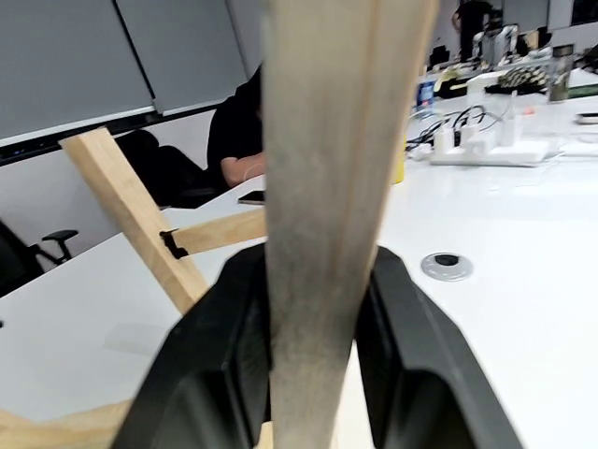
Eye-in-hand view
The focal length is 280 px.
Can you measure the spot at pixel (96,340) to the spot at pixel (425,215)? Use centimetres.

47.9

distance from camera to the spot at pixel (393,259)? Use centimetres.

7.2

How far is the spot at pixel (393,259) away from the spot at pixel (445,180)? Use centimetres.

53.4

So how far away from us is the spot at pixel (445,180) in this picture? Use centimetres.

53.4

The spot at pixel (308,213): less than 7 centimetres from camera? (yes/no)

yes

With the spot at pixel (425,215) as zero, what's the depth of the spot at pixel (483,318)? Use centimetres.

-18.0

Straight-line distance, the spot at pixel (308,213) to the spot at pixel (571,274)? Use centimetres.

34.5

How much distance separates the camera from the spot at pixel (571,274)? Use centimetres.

27.6

